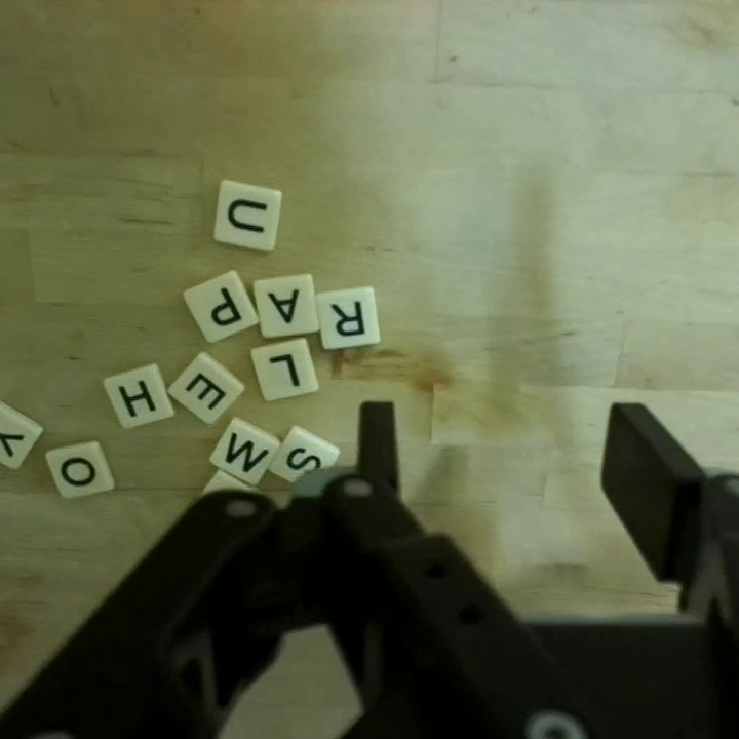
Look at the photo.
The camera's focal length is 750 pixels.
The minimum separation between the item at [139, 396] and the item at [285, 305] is 4 cm.
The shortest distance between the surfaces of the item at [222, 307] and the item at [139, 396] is 2 cm.
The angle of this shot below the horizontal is 70 degrees.
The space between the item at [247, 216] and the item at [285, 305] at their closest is 1 cm.
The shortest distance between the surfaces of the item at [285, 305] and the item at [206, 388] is 2 cm.
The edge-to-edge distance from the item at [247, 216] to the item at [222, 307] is 1 cm.
